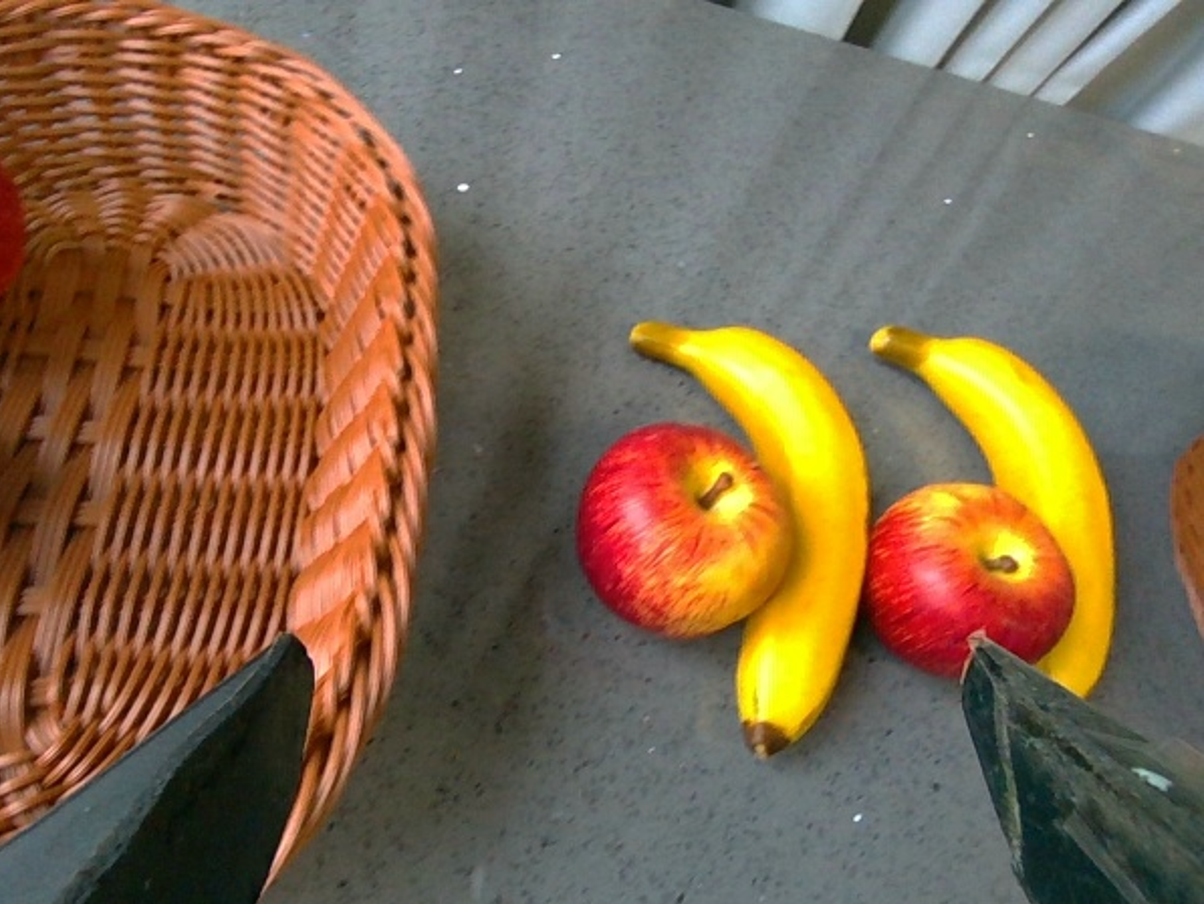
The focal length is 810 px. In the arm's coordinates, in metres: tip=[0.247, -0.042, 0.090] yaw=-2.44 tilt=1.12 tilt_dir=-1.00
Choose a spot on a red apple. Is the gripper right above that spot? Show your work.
Red apple: at (686, 529)
Spot straight below the gripper: (423, 875)
Offset right in the picture: about 0.063 m
Offset up in the picture: about 0.091 m
Picture right, in the arm's axes = (cos(yaw), sin(yaw)) = (cos(-2.44), sin(-2.44)) = (-0.764, -0.645)
Picture up, in the arm's axes = (-sin(yaw), cos(yaw)) = (0.645, -0.764)
Move = offset right * picture right + offset up * picture up = 0.063 * (-0.764, -0.645) + 0.091 * (0.645, -0.764) = (0.011, -0.110) m
New position = tip + move = (0.247, -0.042) + (0.011, -0.110) = (0.258, -0.152) m
Length of the move = sqrt(0.011^2 + (-0.110)^2) = 0.111 m
Lined up (within 0.02 m)? 0.111 >= 0.02, so no
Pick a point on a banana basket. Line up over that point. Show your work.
Banana basket: at (184, 428)
Spot straight below the gripper: (423, 875)
Offset right in the picture: about -0.099 m
Offset up in the picture: about 0.134 m
Picture right, in the arm's axes = (cos(yaw), sin(yaw)) = (cos(-2.44), sin(-2.44)) = (-0.764, -0.645)
Picture up, in the arm's axes = (-sin(yaw), cos(yaw)) = (0.645, -0.764)
Move = offset right * picture right + offset up * picture up = -0.099 * (-0.764, -0.645) + 0.134 * (0.645, -0.764) = (0.162, -0.039) m
New position = tip + move = (0.247, -0.042) + (0.162, -0.039) = (0.409, -0.081) m
Length of the move = sqrt(0.162^2 + (-0.039)^2) = 0.167 m
Lined up already (within 0.02 m)? 0.167 >= 0.02, so no
